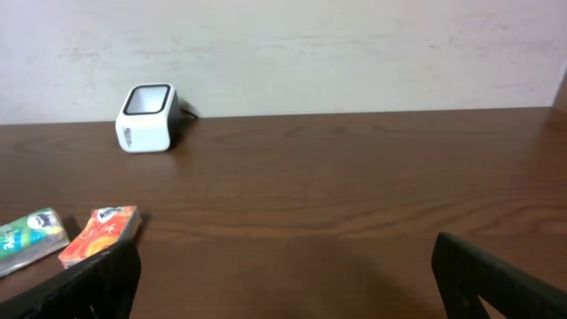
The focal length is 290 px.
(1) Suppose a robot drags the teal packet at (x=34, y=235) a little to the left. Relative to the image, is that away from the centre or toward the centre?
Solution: Away from the centre.
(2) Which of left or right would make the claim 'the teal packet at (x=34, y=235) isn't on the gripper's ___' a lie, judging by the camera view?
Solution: Left.
